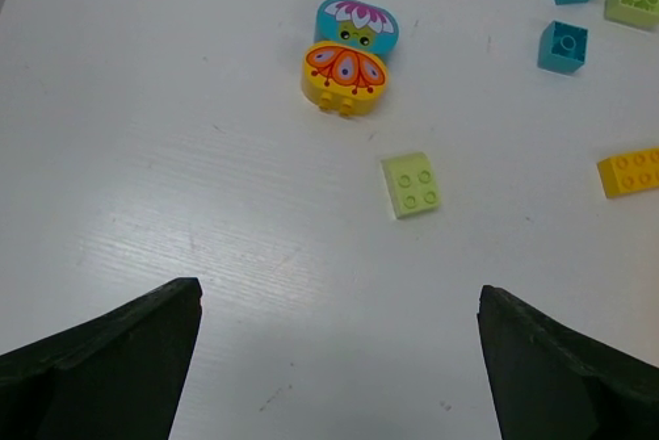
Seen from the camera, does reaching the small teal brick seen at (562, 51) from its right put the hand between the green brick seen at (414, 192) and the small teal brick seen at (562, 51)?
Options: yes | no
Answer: no
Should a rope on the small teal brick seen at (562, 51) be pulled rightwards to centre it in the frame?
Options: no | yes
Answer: no
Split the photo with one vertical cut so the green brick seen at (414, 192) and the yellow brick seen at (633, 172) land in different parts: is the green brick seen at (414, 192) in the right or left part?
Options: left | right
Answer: left
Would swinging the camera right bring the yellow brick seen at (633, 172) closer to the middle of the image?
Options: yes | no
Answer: yes
